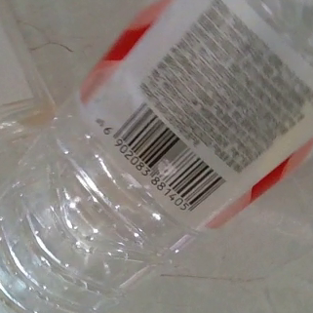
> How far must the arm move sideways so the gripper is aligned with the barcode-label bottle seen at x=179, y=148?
Roughly 7mm right.
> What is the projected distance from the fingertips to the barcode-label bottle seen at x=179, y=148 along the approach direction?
Roughly 17mm ahead of the tips.
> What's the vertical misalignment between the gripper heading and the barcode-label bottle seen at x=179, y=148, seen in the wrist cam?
Around 33mm up, I think.
